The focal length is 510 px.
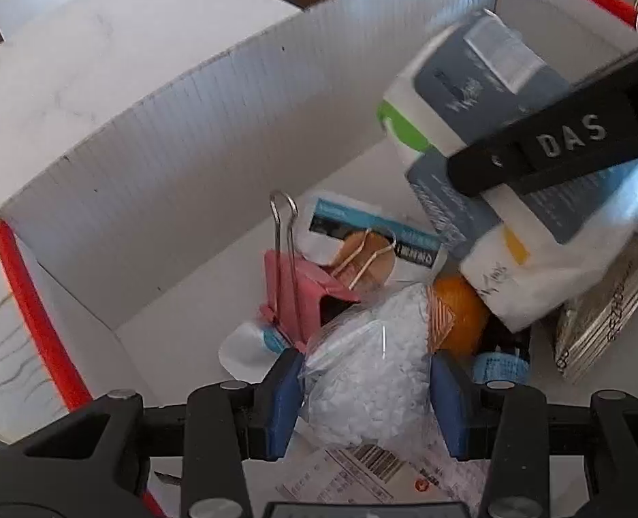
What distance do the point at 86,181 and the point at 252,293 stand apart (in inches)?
4.09

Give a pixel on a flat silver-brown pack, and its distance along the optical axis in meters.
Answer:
(609, 310), 0.210 meters

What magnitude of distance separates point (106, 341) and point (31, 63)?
0.31 metres

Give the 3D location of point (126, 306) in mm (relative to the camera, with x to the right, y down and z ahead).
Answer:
(-96, 24, 242)

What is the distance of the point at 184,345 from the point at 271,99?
0.405 ft

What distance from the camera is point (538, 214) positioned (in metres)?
0.15

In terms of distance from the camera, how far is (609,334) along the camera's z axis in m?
0.20

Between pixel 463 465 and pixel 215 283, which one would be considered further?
pixel 215 283

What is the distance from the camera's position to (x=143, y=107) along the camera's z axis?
6.89 inches

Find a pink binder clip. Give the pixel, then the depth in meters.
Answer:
(297, 289), 0.210 meters

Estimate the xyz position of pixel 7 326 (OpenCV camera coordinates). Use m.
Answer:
(-0.184, 0.041, 0.259)

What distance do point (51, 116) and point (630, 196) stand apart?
1.225 ft

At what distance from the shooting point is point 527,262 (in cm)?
15.5

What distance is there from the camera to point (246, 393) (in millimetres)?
107

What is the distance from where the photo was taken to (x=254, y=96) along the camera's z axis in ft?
0.68

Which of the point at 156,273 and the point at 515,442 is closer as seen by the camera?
the point at 515,442

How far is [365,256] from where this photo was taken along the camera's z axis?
238 mm

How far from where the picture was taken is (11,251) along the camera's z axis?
0.15 meters

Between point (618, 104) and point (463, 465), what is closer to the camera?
point (618, 104)
